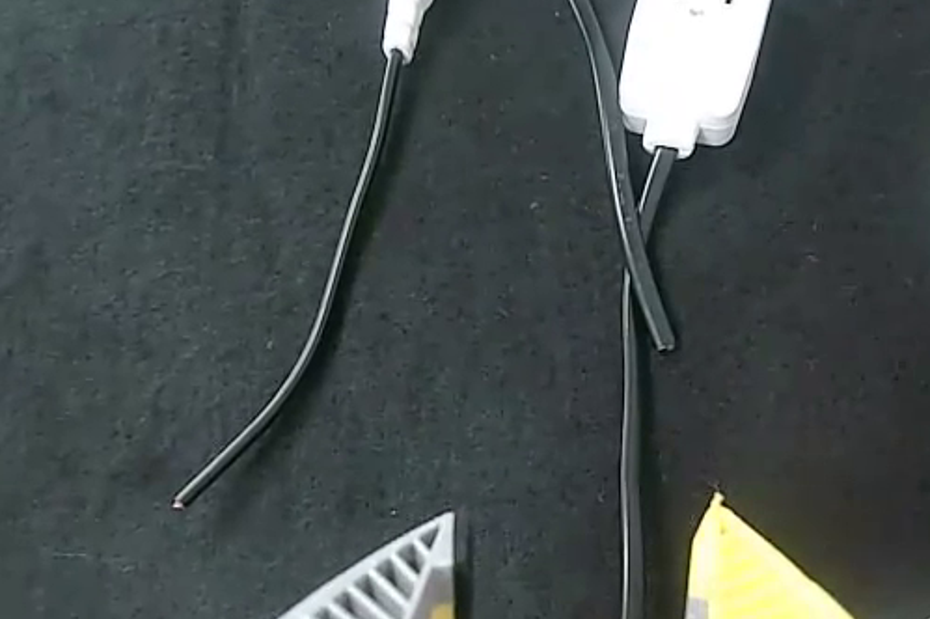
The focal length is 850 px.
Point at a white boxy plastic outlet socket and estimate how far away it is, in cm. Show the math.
Location: (701, 8)
Opposite edges: (631, 29), (755, 58)
Size in the image = √((755 − 631)² + (58 − 29)²) = 127 px
True size ≈ 2.9 cm
Distance = focal length × true size ÷ size in the image = 850 × 2.9 ÷ 127 = 19.4 cm
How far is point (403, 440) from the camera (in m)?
0.193
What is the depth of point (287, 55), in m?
0.235
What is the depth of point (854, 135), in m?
0.203
